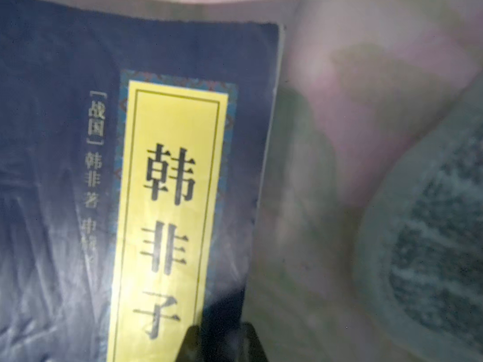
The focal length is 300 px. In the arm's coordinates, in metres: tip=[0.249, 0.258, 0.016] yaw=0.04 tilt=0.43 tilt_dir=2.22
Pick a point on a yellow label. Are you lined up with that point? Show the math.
Yellow label: pixel (170, 229)
Spot straight below the gripper: (209, 330)
Error right in the image: about -0.011 m
Error up in the image: about 0.031 m
Image right, in the arm's axes = (cos(yaw), sin(yaw)) = (cos(0.04), sin(0.04)) = (0.999, 0.040)
Image up, in the arm's axes = (-sin(yaw), cos(yaw)) = (-0.040, 0.999)
Move = error right * image right + error up * image up = -0.011 * (0.999, 0.040) + 0.031 * (-0.040, 0.999) = (-0.012, 0.031) m
Goal = tip + move = (0.249, 0.258) + (-0.012, 0.031) = (0.237, 0.289) m
Length of the move = sqrt((-0.012)^2 + 0.031^2) = 0.033 m
Lined up (within 0.02 m)? 0.033 >= 0.02, so no
